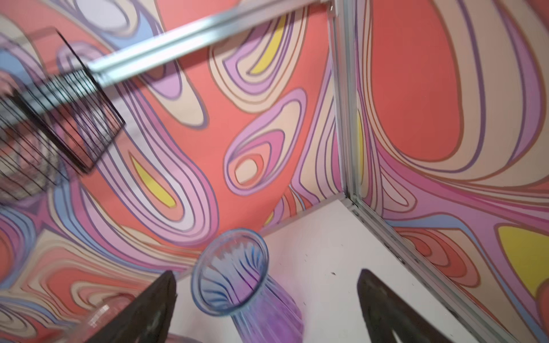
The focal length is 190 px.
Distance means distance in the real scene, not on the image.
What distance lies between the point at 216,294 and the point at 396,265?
34.8 cm

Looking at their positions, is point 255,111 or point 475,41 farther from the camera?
point 255,111

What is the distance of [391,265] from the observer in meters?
0.377

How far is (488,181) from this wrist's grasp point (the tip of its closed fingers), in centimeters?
32.3

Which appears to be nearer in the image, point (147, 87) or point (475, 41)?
point (475, 41)

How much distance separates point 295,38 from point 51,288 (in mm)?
774

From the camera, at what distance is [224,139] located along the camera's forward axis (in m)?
0.424

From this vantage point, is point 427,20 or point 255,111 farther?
point 255,111

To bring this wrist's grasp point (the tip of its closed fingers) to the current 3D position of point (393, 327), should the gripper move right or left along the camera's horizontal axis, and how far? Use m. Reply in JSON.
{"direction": "right", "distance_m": 0.049}

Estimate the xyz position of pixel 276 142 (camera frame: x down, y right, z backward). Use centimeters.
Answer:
(-6.3, 3.2, -46.0)

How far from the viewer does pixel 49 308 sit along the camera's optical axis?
486mm

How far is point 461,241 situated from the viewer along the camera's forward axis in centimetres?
31.0

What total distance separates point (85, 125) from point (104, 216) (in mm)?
195

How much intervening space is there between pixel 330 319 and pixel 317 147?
341 millimetres

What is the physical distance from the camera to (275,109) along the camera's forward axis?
1.393 ft

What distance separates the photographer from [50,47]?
0.959ft

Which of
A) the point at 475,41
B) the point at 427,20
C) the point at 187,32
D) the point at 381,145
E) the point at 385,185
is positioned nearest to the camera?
the point at 475,41

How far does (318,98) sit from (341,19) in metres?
0.139

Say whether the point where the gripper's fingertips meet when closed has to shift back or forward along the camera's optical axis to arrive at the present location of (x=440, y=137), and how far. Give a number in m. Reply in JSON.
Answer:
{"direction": "forward", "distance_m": 0.183}

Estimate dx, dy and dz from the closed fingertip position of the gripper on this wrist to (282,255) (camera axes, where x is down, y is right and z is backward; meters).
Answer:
(0.144, 0.047, -0.373)

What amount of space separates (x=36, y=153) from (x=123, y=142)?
0.464ft

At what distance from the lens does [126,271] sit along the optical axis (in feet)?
1.651

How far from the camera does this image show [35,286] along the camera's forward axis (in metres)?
0.453

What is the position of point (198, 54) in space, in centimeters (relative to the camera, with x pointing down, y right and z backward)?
(-19.5, -11.4, -34.2)

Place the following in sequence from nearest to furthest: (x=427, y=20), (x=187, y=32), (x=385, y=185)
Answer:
(x=427, y=20) → (x=187, y=32) → (x=385, y=185)

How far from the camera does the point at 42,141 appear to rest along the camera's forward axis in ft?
1.114

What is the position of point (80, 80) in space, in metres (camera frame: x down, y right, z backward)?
(-0.124, -0.265, -0.278)
